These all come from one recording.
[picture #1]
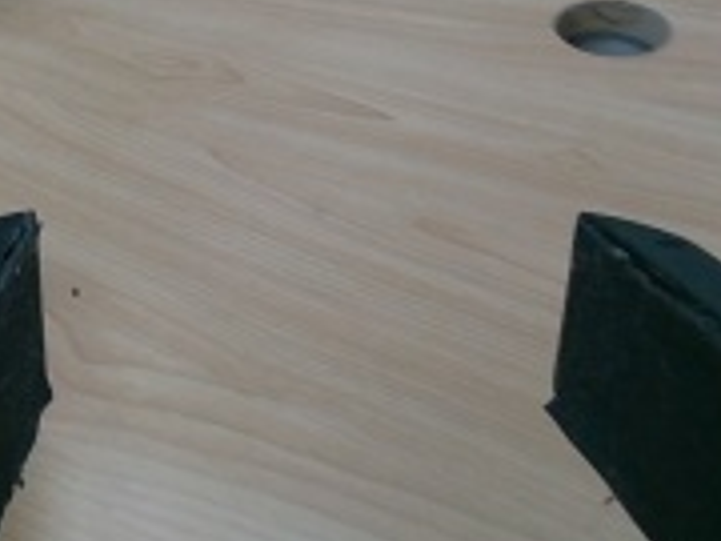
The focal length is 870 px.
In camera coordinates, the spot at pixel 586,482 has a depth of 24.8 centimetres.
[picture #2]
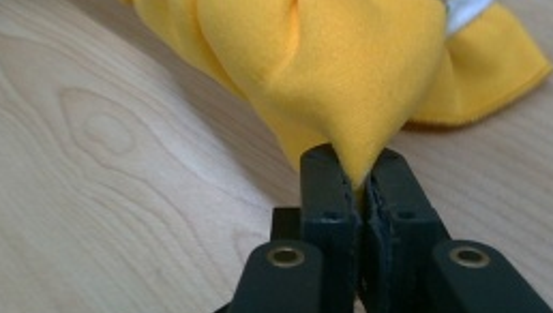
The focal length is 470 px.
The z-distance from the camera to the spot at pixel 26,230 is 15.8 centimetres.
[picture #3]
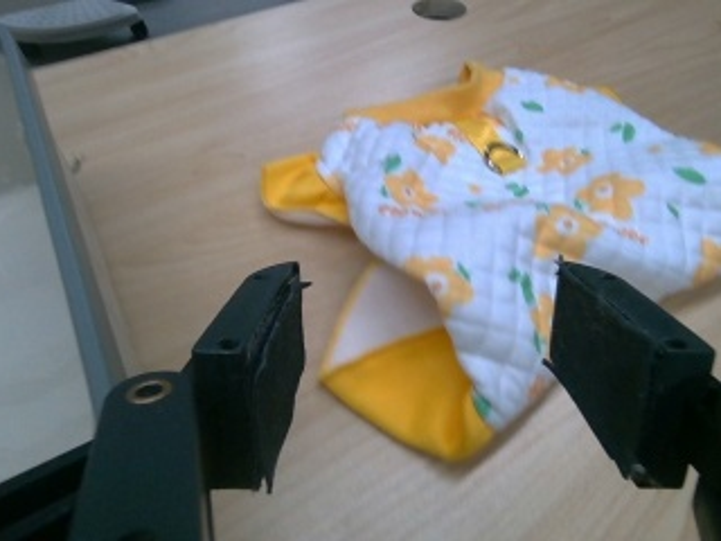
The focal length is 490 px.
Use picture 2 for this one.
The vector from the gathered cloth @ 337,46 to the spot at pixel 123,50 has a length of 12.1 centimetres.
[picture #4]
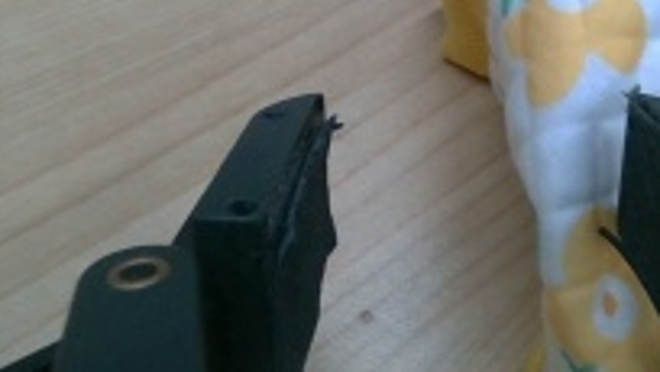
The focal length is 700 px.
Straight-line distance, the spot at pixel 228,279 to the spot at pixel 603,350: 5.1 centimetres.
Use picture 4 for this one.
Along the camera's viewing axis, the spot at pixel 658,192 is 8.0 centimetres out.
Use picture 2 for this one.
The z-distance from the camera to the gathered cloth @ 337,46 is 10.3 centimetres.
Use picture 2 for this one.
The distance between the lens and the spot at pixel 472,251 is 7.1 centimetres.
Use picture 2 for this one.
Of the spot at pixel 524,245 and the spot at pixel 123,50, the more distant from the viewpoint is the spot at pixel 123,50.
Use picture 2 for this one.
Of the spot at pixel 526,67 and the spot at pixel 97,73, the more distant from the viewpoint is the spot at pixel 97,73.
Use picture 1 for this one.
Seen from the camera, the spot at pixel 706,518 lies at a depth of 8.2 centimetres.
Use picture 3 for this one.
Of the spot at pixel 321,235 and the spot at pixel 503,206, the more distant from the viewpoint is the spot at pixel 321,235.
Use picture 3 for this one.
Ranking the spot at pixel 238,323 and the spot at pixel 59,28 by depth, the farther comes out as the spot at pixel 59,28.
